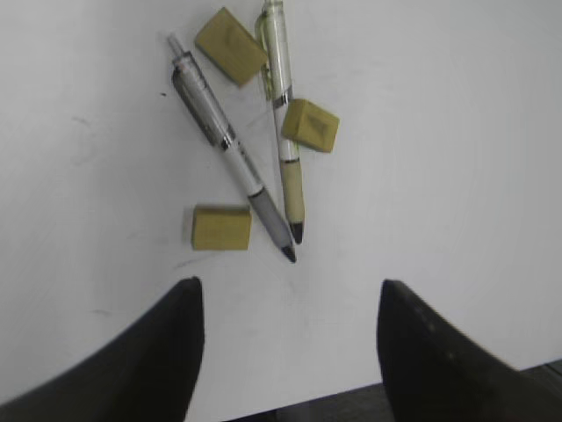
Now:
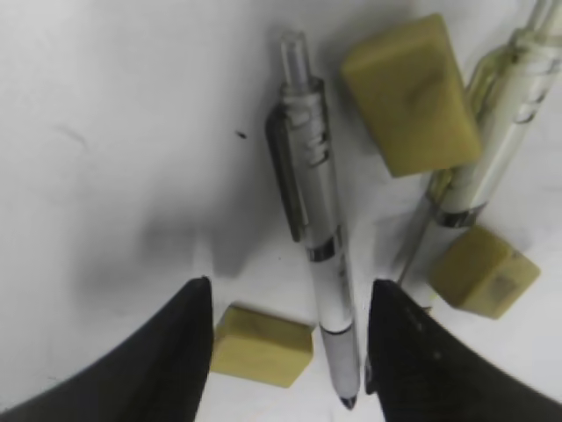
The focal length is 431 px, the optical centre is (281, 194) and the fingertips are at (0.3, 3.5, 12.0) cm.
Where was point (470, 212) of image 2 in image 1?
[285, 93]
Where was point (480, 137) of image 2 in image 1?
[265, 52]
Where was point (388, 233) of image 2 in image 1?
[259, 128]
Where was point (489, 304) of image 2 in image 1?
[317, 136]
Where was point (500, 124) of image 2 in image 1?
[272, 45]
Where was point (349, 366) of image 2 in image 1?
[274, 217]
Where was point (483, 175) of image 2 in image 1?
[279, 71]
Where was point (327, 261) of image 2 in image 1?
[231, 147]
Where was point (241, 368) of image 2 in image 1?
[214, 241]
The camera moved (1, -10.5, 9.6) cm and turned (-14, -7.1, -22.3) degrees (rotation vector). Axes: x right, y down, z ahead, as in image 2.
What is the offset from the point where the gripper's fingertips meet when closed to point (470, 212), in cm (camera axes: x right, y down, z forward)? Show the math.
Same point in image 1: (285, 93)
Lens distortion: small
Without the rotation = (285, 93) rotated by (14, 7.1, 22.3) degrees = (405, -6)
Parallax in y = -6 - 212 = -218 px
Pixels from centre = -6 - 194 = -200 px
Depth = (focal length * move down - pixels from centre * move ahead) / parallax = (431 * (-10.5) - (-200) * 9.6) / (-218) = (-4525.5 - (-1920)) / (-218) = -2605.5 / (-218) = 12.0 cm
Right of the camera = (x - centre x) * depth / focal length = (470 - 281) * 12.0 / 431 = 5.3 cm
Down from the camera = (y - centre y) * depth / focal length = (212 - 194) * 12.0 / 431 = 0.5 cm
From the fingertips = (right, down, depth) - fingertips = (5.3, 0.5, 12.0) - (0.3, 3.5, 12.0) = (5.0, -3.0, 0.0) cm
Between the fingers? no
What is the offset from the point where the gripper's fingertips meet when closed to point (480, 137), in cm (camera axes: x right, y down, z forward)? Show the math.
Same point in image 1: (265, 52)
Lens distortion: small
Without the rotation = (265, 52) rotated by (14, 7.1, 22.3) degrees = (404, -61)
Parallax in y = -61 - 137 = -198 px
Pixels from centre = -61 - 194 = -255 px
Depth = (focal length * move down - pixels from centre * move ahead) / parallax = (431 * (-10.5) - (-255) * 9.6) / (-198) = (-4525.5 - (-2448)) / (-198) = -2077.5 / (-198) = 10.5 cm
Right of the camera = (x - centre x) * depth / focal length = (480 - 281) * 10.5 / 431 = 4.8 cm
Down from the camera = (y - centre y) * depth / focal length = (137 - 194) * 10.5 / 431 = -1.4 cm
From the fingertips = (right, down, depth) - fingertips = (4.8, -1.4, 10.5) - (0.3, 3.5, 12.0) = (4.5, -4.9, -1.5) cm
Between the fingers? no
